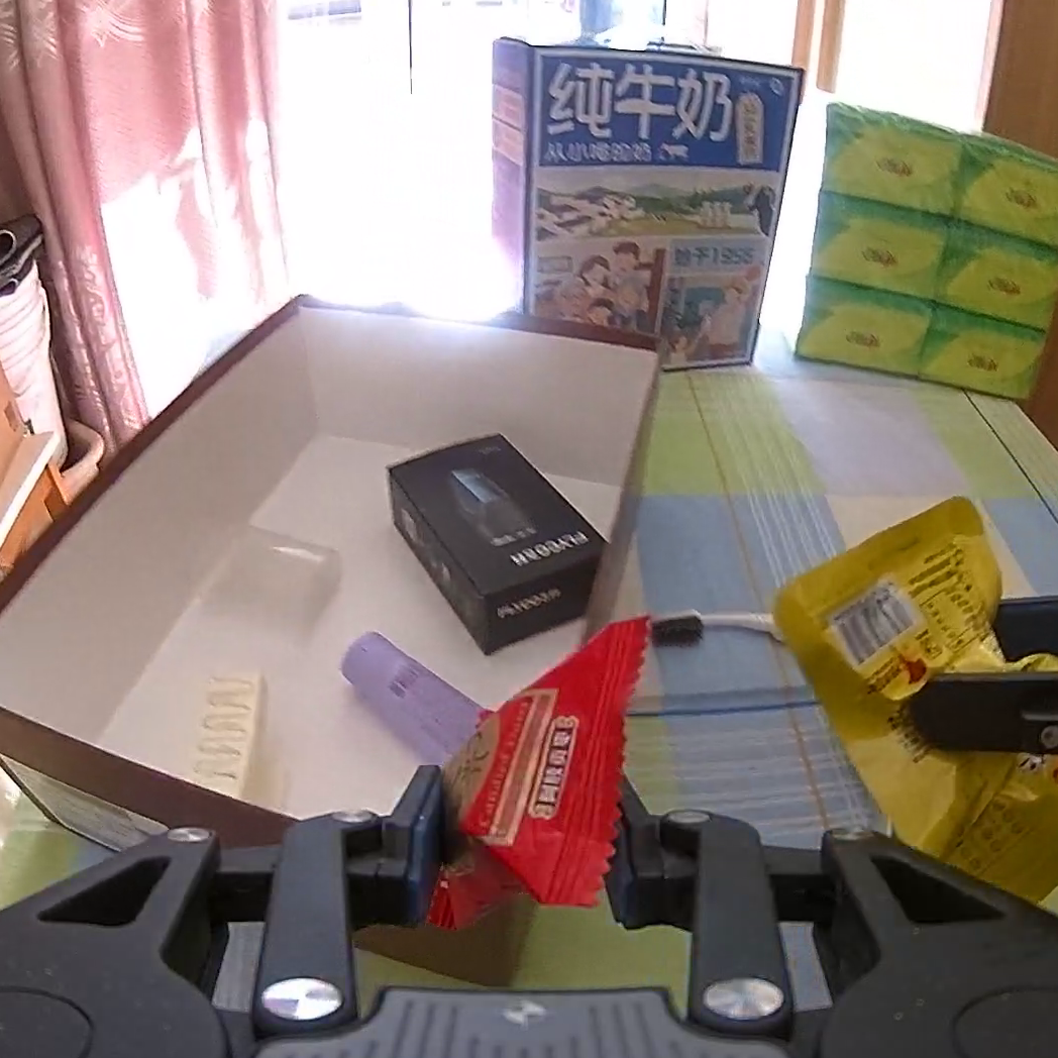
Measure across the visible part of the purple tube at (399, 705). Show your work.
Actual size: about 3.7 cm
Edges: (384, 727), (426, 668)
Apparent size = sqrt((426 - 384)^2 + (727 - 668)^2) = 72 px
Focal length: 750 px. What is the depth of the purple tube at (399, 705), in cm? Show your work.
Distance = focal length * actual size / apparent size = 750 * 3.7 / 72 = 38.5 cm
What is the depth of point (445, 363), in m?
0.476
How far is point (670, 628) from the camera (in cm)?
41.3
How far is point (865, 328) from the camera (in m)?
0.631
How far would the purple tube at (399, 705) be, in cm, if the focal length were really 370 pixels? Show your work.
Distance = focal length * actual size / apparent size = 370 * 3.7 / 72 = 19.0 cm
